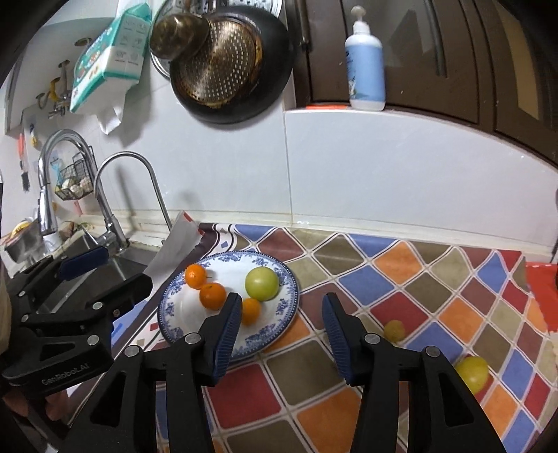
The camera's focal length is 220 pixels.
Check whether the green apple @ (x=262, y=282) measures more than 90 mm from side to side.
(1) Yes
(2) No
(2)
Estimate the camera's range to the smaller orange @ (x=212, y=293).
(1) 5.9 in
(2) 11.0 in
(2)
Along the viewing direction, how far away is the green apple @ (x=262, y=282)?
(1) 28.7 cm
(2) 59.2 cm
(1)
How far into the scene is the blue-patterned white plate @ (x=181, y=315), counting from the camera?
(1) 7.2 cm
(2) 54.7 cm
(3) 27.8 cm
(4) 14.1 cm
(3)
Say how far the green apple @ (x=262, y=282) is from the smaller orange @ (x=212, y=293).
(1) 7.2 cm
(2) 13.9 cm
(1)
